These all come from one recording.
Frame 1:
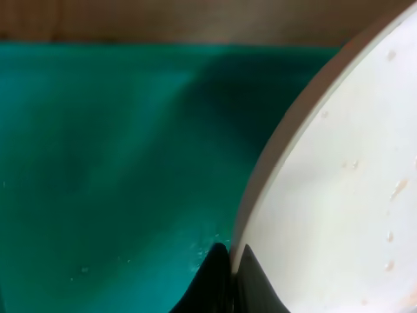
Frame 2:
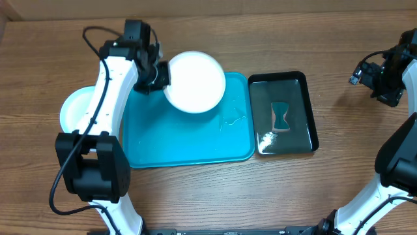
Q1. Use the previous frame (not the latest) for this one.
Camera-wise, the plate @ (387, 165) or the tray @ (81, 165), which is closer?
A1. The plate

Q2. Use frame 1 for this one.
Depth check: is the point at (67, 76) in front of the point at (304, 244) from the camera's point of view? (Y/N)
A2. N

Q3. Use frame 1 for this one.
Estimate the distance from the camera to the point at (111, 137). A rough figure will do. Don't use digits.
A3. Twenty centimetres

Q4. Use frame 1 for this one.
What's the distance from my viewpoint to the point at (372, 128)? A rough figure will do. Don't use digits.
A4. Eleven centimetres

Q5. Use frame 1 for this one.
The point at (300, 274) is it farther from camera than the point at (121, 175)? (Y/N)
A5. N

